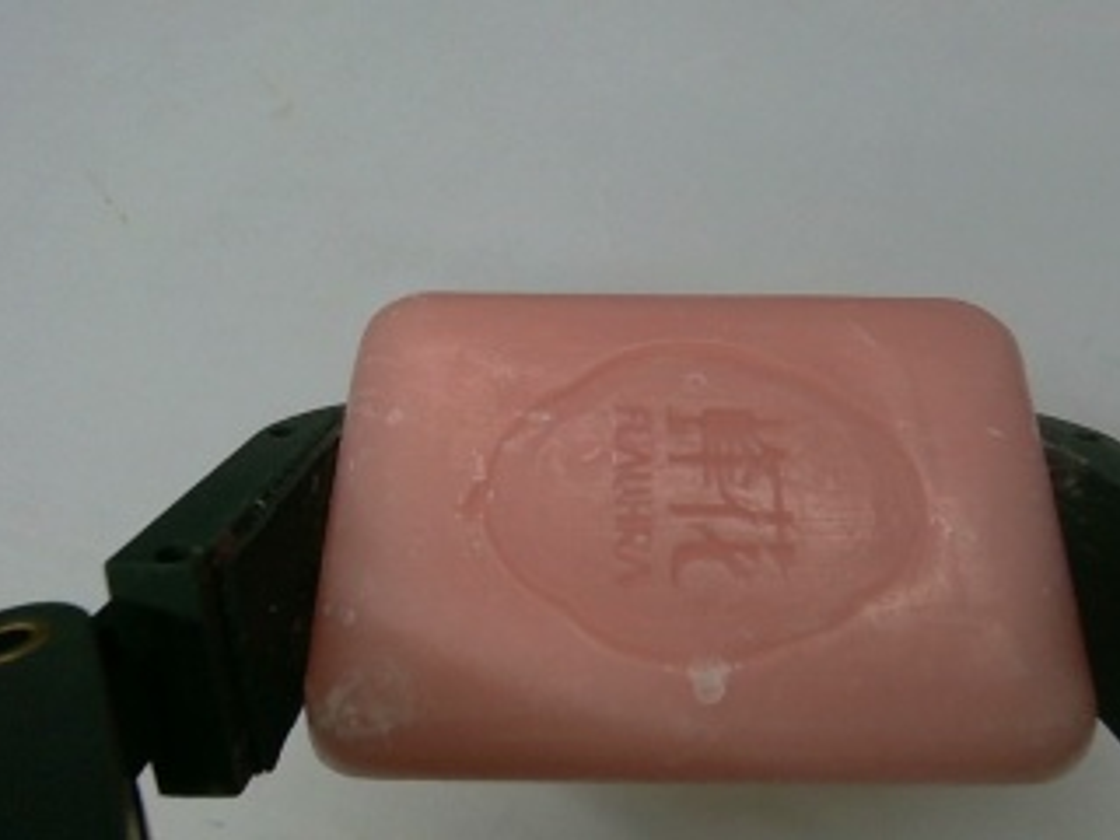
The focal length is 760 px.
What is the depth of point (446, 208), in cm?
25.7
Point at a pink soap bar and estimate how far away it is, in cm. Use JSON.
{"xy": [698, 568], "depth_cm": 7.4}
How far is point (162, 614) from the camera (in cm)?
6.4
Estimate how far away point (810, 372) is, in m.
0.08
